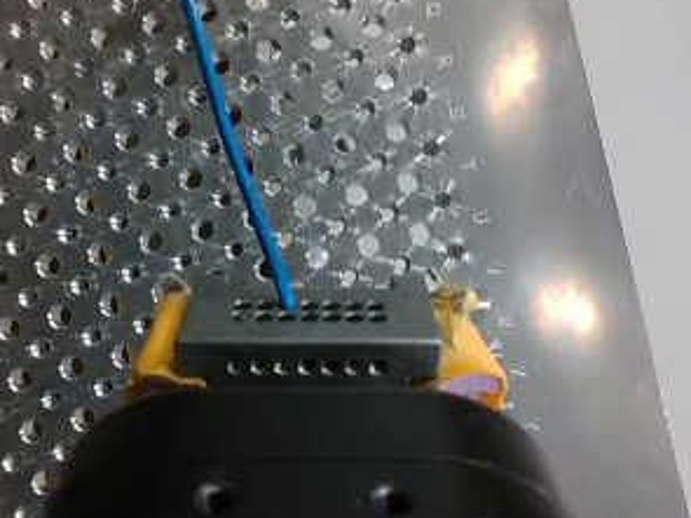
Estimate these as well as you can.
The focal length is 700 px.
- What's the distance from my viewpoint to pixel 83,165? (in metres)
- approx. 0.270 meters
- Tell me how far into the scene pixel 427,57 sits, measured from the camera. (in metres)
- approx. 0.279 meters
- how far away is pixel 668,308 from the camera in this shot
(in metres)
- approx. 0.284 meters
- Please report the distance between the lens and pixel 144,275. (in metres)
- approx. 0.270 meters
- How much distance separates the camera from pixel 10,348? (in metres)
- approx. 0.266 meters
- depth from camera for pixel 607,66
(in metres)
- approx. 0.287 meters
